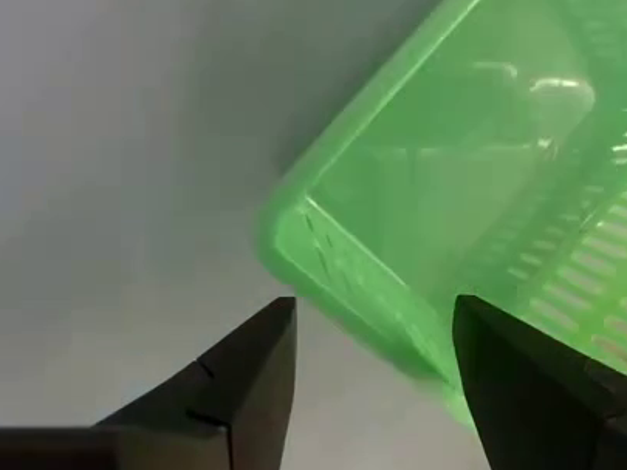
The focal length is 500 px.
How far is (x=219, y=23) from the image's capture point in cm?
13.6

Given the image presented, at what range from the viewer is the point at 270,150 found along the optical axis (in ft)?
0.481

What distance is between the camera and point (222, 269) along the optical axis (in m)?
0.150

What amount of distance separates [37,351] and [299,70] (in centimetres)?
10.7

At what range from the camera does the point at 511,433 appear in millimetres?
80

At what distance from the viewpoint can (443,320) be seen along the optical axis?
0.569 ft

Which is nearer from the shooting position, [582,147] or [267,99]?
[267,99]

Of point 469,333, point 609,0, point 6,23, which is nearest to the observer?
point 469,333

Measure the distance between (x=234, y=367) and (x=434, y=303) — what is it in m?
0.112

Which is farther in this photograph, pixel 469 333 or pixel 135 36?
pixel 135 36

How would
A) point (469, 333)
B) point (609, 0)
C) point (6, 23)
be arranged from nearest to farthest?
point (469, 333)
point (6, 23)
point (609, 0)

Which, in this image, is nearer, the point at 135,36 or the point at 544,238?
the point at 135,36

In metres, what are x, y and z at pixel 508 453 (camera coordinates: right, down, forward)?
(0.033, 0.037, 0.082)

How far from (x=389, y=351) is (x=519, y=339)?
31mm

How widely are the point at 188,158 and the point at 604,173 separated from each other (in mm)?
138

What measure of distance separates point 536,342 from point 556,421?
0.016 metres

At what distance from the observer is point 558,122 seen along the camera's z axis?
0.169 meters

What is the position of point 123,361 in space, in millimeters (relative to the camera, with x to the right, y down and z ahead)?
(-55, 37, 149)

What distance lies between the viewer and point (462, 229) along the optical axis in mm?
169

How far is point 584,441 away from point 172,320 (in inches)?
4.59

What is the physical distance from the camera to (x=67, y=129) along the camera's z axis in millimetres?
132

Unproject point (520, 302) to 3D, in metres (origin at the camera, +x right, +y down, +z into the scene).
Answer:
(0.071, 0.023, 0.167)

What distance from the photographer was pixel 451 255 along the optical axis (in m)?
0.170
